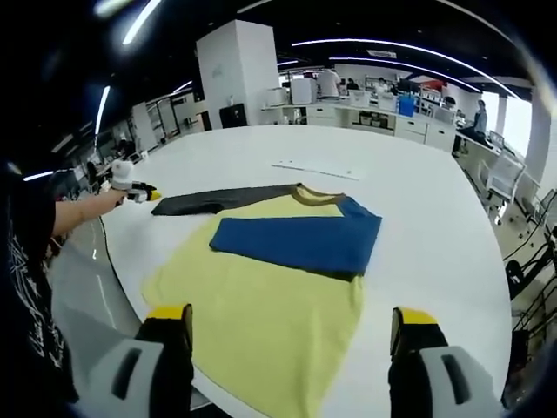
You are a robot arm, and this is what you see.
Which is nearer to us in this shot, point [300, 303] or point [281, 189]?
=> point [300, 303]
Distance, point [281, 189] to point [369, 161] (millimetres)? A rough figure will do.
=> 343 mm
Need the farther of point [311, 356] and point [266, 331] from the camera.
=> point [266, 331]
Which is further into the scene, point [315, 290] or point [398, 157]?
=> point [398, 157]
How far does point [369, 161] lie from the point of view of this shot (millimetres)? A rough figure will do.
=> 570 mm
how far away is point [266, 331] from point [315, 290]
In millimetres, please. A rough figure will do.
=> 92 mm
